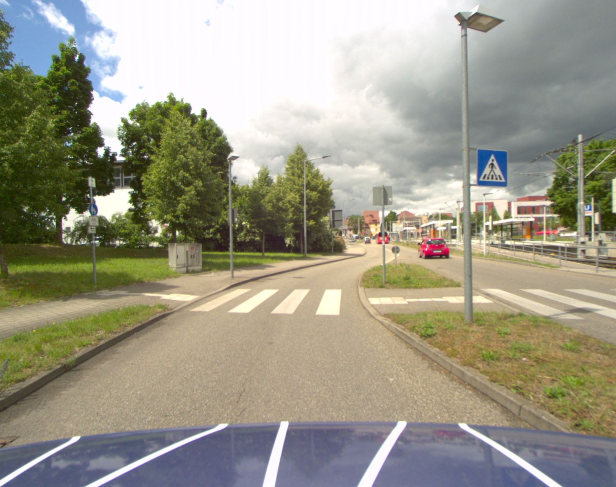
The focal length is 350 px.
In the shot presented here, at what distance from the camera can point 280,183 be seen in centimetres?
2725

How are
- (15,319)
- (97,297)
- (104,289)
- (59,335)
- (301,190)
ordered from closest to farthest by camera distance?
(59,335) < (15,319) < (97,297) < (104,289) < (301,190)

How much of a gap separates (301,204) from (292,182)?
7.55 ft

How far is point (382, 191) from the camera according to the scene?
11.1m

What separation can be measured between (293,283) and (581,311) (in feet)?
28.8

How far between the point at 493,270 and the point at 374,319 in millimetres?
12288

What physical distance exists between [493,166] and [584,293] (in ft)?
23.1

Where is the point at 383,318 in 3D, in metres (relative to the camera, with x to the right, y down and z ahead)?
(1.58, 1.60, 7.54)

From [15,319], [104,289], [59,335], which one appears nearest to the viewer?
[59,335]

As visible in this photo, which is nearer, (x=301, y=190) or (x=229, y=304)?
(x=229, y=304)

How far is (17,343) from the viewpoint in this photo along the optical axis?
527 cm

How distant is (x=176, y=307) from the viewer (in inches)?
351

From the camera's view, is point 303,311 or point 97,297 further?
point 97,297

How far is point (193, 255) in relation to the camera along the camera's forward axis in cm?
1614

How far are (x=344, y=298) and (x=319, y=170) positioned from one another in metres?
24.4

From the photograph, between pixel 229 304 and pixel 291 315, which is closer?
pixel 291 315

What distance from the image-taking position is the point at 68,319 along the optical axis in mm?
7221

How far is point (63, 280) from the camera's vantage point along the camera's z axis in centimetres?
1083

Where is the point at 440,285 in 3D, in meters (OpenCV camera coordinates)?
(4.22, 1.36, 11.53)

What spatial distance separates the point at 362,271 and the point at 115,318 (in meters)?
13.8

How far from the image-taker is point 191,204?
16.6 metres

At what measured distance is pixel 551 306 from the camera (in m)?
8.53

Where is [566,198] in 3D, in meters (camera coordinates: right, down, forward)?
(33.14, -5.78, 47.44)
